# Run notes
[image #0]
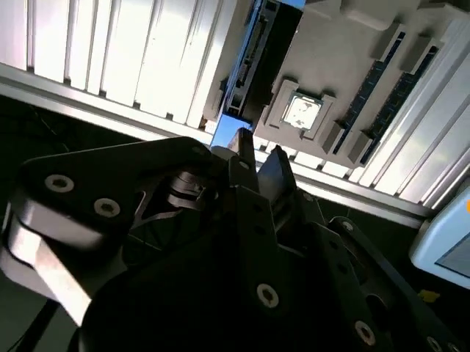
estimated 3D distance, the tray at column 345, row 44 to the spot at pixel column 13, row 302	1767 mm
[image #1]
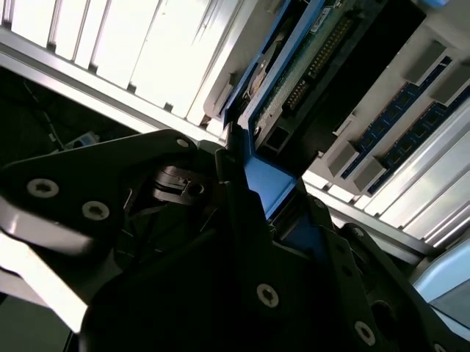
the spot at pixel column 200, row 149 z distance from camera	119 mm
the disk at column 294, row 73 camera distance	128 mm
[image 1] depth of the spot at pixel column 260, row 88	166 mm
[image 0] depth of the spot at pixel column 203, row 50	310 mm
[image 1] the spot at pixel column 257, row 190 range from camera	128 mm
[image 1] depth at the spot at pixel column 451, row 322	410 mm
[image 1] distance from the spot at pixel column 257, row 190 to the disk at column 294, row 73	54 mm
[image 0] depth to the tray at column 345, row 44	301 mm
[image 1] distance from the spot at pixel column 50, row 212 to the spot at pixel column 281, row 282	55 mm
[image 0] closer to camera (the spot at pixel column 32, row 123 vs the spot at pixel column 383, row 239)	the spot at pixel column 32, row 123
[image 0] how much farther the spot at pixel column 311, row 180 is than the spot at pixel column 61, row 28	92 mm
